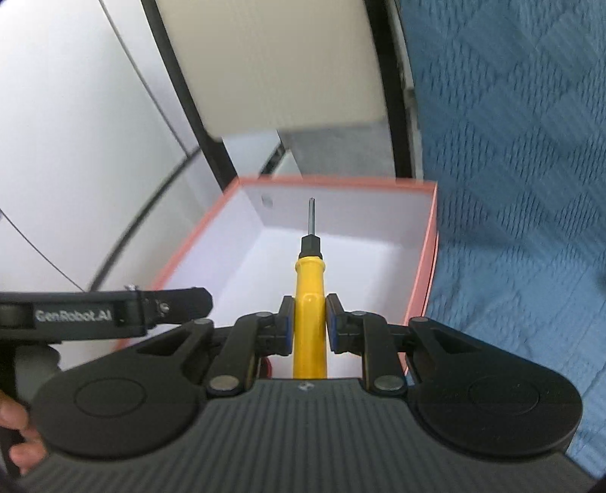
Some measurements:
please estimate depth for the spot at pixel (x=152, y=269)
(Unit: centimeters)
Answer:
about 52.7 cm
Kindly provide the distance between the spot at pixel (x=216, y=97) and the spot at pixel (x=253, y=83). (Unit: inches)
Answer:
about 3.2 in
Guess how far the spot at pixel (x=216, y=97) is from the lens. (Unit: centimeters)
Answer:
about 39.2 cm
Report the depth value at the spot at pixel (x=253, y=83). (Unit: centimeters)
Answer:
about 35.0 cm
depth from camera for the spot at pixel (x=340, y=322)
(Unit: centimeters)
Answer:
about 10.0 cm
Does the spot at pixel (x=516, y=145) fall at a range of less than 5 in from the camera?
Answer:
no
